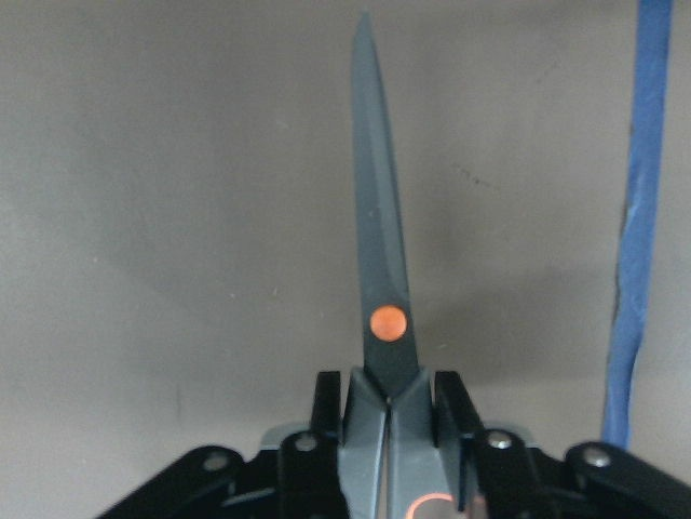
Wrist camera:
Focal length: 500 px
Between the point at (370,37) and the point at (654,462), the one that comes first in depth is the point at (370,37).
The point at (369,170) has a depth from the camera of 14.1 centimeters.
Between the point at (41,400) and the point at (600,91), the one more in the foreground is the point at (600,91).
